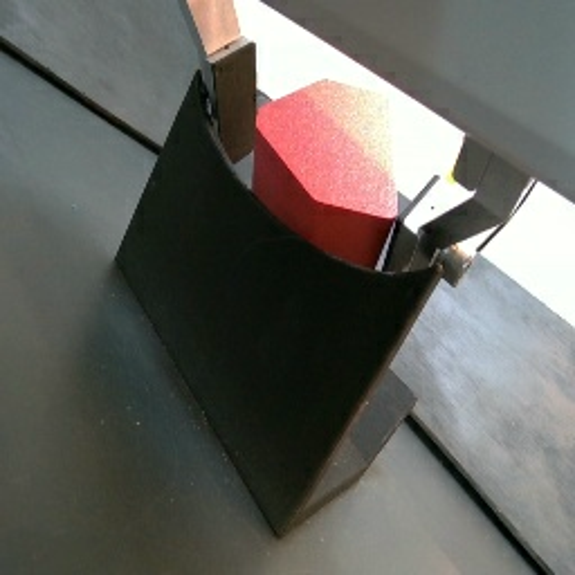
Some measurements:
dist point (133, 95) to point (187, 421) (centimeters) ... 37.5
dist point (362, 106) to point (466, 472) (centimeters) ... 23.9
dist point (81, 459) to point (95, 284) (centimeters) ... 7.0
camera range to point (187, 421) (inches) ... 4.5
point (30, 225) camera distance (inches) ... 5.3
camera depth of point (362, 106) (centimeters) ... 13.9
